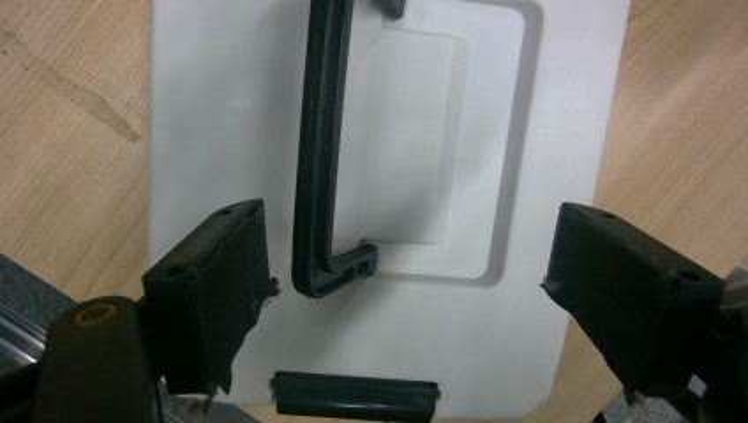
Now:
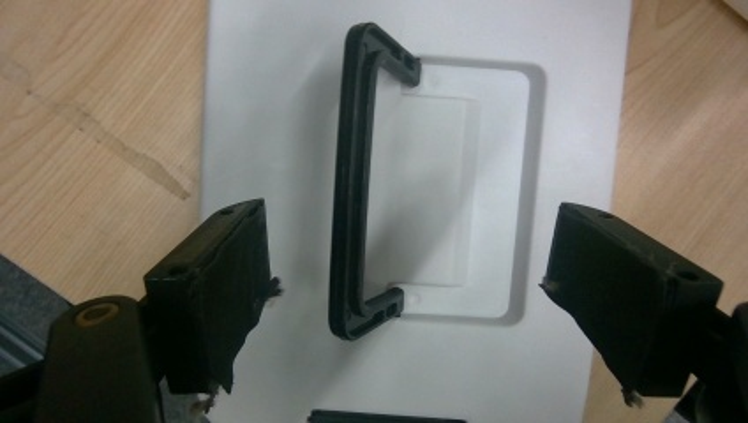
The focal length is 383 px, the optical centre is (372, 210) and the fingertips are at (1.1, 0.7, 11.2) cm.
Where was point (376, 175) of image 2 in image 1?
[349, 121]
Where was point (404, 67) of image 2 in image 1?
out of view
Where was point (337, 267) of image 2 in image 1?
[302, 218]
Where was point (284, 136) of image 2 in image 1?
[246, 71]
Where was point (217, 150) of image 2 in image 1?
[168, 90]
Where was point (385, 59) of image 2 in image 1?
out of view
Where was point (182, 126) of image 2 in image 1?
[129, 55]
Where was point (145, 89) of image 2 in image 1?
[82, 7]
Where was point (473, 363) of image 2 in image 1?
[448, 325]
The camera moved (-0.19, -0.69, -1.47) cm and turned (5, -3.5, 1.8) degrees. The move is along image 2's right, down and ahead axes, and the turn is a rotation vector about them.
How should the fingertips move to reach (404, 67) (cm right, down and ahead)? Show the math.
Match in image 1: out of view, so can't triangulate
Estimated depth ≈ 14.9 cm
Right of the camera = (x − centre x) × depth ÷ focal length = (404 − 372) × 14.9 ÷ 383 = 1.2 cm
Down from the camera = (y − centre y) × depth ÷ focal length = (67 − 210) × 14.9 ÷ 383 = -5.6 cm
Offset = (right, down, depth) − fingertips = (1.2, -5.6, 14.9) − (1.1, 0.7, 11.2) = (0.1, -6.3, 3.7) cm
Is that point where the fingertips would close? no
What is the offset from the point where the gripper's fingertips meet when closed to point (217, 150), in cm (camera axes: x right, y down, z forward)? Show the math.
Match in image 1: (168, 90)
Lens distortion: small
Without the rotation = (168, 90) rotated by (-5, 3.5, -1.8) degrees = (198, 134)
Disparity in x = 198 − 217 = -19 px
Pixels from centre = 198 − 372 = -174 px
Depth = (focal length × move right − pixels from centre × move ahead) ÷ disparity = (383 × (-0.19) − (-174) × (-1.47)) ÷ (-19) = (-72.77 − 255.78) ÷ (-19) = -328.55 ÷ (-19) = 17.3 cm
Right of the camera = (x − centre x) × depth ÷ focal length = (217 − 372) × 17.3 ÷ 383 = -7.0 cm
Down from the camera = (y − centre y) × depth ÷ focal length = (150 − 210) × 17.3 ÷ 383 = -2.7 cm
Offset = (right, down, depth) − fingertips = (-7.0, -2.7, 17.3) − (1.1, 0.7, 11.2) = (-8.1, -3.4, 6.1) cm
Is that point where the fingertips would close? no
